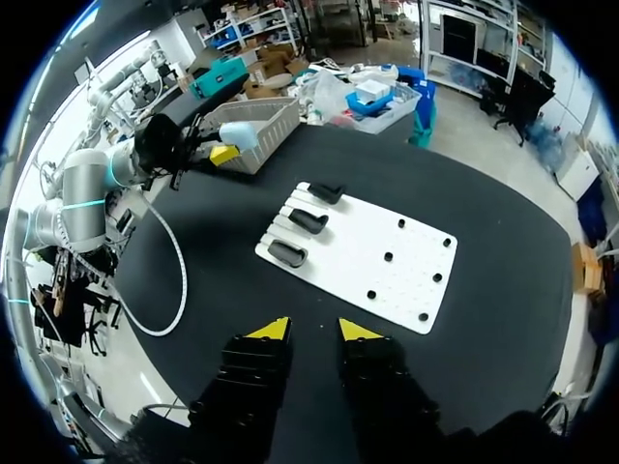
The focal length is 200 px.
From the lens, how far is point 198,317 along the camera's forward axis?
0.31 metres

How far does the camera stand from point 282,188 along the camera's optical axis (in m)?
0.39

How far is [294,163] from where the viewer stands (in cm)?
42.0

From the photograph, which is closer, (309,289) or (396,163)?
(309,289)

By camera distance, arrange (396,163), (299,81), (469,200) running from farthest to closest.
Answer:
(299,81) > (396,163) > (469,200)

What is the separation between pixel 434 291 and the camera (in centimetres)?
24.7

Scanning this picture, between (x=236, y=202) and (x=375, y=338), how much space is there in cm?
39.2

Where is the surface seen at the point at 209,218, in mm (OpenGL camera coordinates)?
(-230, 53, -406)

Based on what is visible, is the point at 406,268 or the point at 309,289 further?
the point at 309,289

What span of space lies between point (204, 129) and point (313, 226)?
0.769ft

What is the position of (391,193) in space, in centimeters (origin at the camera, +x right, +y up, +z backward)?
(13.8, 8.7, -33.8)

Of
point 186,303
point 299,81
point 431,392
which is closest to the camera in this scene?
point 431,392

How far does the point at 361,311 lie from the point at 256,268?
0.592ft

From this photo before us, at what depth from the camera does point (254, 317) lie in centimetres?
29.4

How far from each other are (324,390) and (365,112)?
0.80 meters

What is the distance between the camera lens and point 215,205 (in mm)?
420

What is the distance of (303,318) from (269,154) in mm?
373

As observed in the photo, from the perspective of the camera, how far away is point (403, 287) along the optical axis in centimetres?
26.1

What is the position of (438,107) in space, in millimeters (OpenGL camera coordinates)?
(1401, 1519, -1597)

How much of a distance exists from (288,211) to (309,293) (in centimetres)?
14.9

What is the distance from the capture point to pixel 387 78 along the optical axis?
2.421 ft

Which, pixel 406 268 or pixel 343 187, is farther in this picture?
pixel 343 187

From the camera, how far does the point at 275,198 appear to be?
386 millimetres
